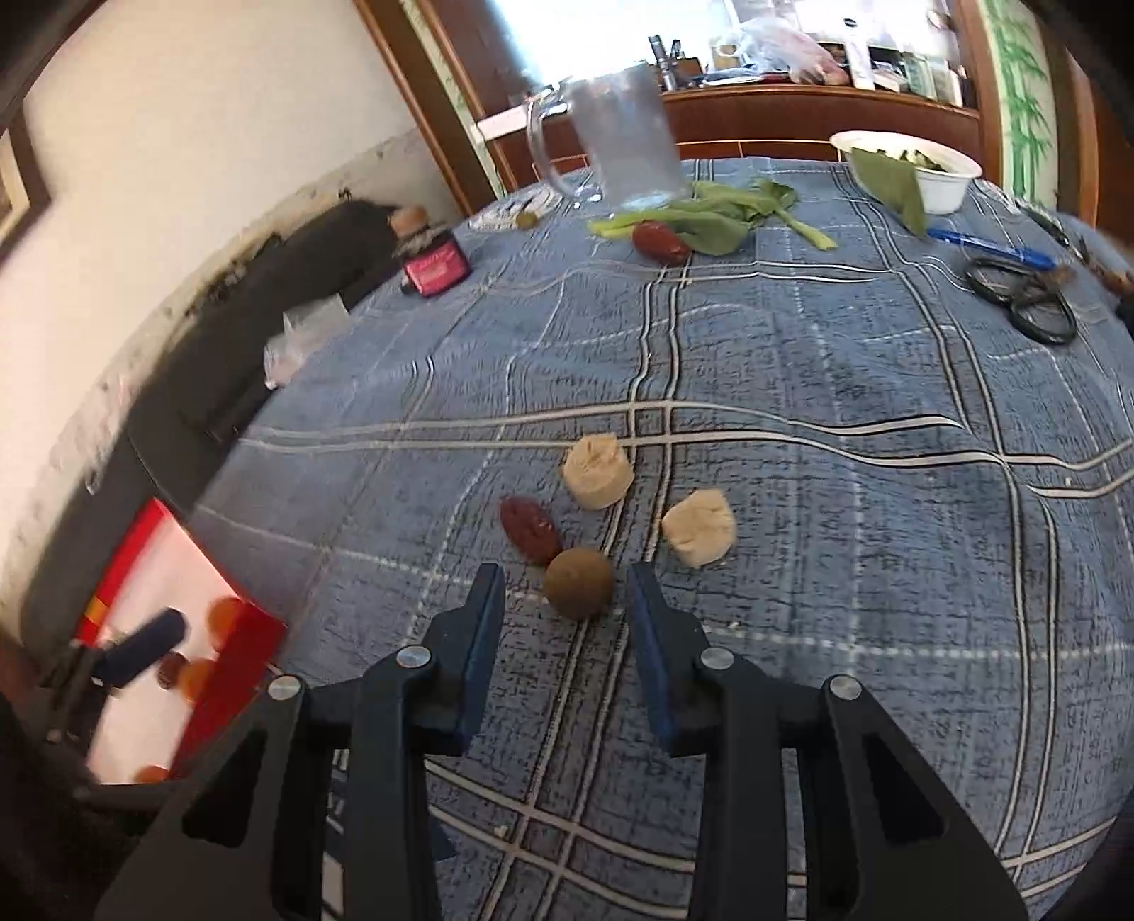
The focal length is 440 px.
Q1. How wide do my fingers need to spread to hold the pale cut chunk, in mm? No need to be exact. Don't use digits.
A1. Twenty-five millimetres

Q2. Before the grasp: does the small round brown fruit fit within a 40 millimetres grip aperture?
A2. Yes

Q3. Depth estimate for the worktop, please. I need it in mm. No need to be exact. Don't use digits.
A3. One hundred twelve millimetres

Q4. Roughly how far is the red date @ (530,526) from the small round brown fruit @ (578,582) in the actual scene, in mm? No need to be exact. Don't use digits.
A4. Thirty-one millimetres

Q5. How far into the scene is the pale cut chunk, counting from the camera, in mm? No need to be exact. Don't use digits.
A5. One hundred fifty-eight millimetres

